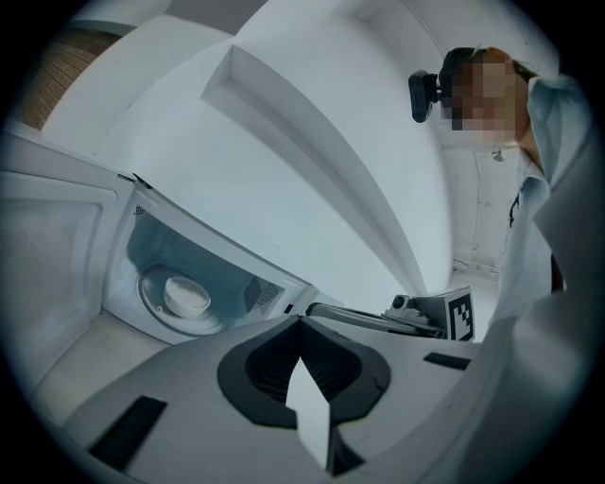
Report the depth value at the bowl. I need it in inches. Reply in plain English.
Estimated at 9.2 in.
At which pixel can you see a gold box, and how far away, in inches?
This image doesn't seem to have a gold box in it.
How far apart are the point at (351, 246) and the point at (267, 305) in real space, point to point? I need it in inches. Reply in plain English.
Roughly 22.7 in in a straight line.
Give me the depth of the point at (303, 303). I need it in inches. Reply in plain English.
Estimated at 10.4 in.
